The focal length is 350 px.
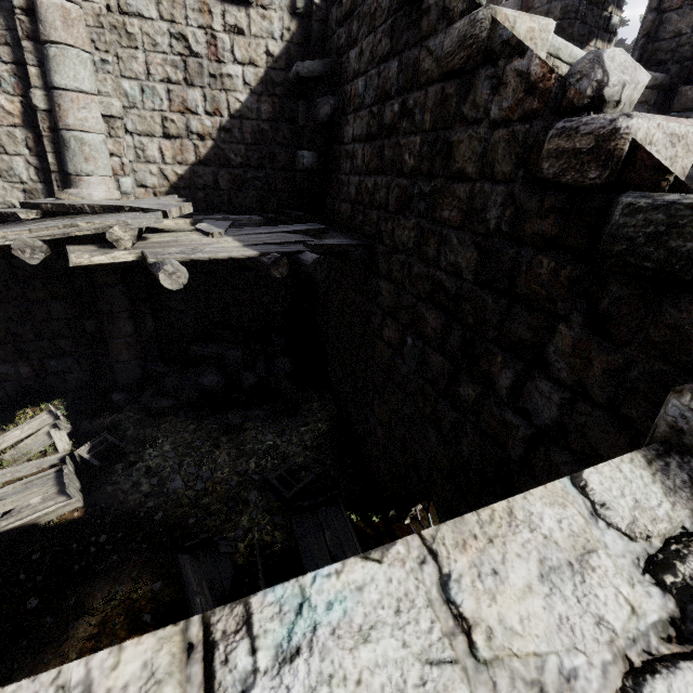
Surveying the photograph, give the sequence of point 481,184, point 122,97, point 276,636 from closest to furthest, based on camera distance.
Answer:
point 276,636 < point 481,184 < point 122,97

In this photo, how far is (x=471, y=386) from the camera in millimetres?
3730

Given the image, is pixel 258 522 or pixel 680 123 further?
pixel 258 522

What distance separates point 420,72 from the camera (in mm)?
4113

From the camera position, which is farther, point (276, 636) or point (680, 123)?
point (680, 123)

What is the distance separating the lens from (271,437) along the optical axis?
7523 mm

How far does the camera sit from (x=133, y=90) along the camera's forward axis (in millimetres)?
6766

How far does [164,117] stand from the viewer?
7090 mm

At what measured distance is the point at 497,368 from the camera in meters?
3.37

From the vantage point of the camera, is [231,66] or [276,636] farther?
[231,66]

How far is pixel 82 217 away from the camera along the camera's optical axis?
16.4 ft

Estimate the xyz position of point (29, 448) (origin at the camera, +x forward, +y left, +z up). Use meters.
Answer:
(7.01, 6.41, -2.07)

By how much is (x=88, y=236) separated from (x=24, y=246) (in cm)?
353

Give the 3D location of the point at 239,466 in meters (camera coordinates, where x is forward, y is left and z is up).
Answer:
(6.93, 2.13, -2.39)

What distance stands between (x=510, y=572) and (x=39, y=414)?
1051 centimetres

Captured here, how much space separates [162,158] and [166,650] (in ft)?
29.1

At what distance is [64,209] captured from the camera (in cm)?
543

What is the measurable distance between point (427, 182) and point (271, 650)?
4.47 m

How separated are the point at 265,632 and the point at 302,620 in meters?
0.07

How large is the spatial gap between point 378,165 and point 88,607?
7.55 metres

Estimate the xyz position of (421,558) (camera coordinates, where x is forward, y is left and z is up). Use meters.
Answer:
(0.77, -0.17, -0.47)

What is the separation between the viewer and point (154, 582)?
5.15 meters

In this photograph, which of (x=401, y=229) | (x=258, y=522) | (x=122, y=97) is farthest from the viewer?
(x=122, y=97)
